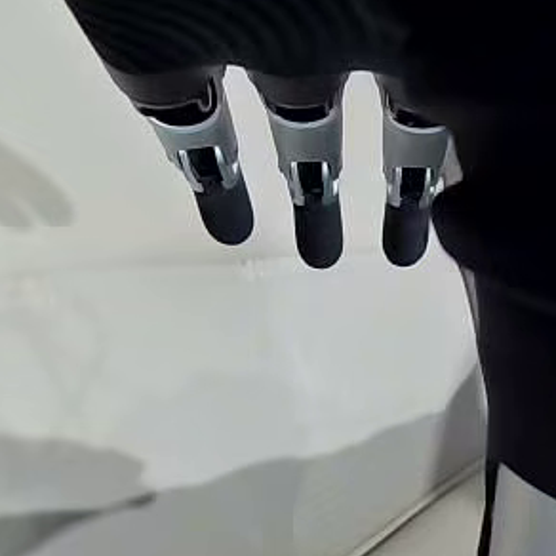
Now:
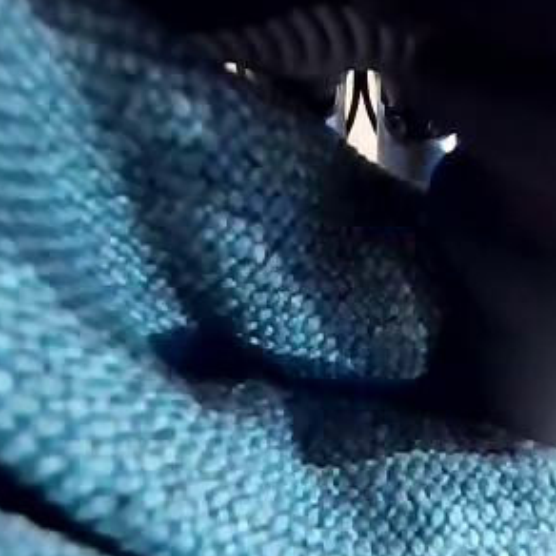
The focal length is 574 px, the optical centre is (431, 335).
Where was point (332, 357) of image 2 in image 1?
out of view
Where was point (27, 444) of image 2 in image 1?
out of view
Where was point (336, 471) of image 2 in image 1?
out of view
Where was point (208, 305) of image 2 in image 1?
out of view
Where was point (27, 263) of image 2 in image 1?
out of view
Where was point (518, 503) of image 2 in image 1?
out of view
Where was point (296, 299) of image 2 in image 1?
out of view
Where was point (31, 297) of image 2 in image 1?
out of view
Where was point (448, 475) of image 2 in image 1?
out of view
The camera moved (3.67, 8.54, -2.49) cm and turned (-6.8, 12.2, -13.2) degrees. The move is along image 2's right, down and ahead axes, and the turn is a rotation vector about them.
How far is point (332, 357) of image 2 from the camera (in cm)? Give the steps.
Match in image 1: out of view, so can't triangulate
Estimated depth ~ 6.8 cm
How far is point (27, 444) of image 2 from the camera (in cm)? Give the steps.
Match in image 1: out of view, so can't triangulate
Estimated depth ~ 6.2 cm
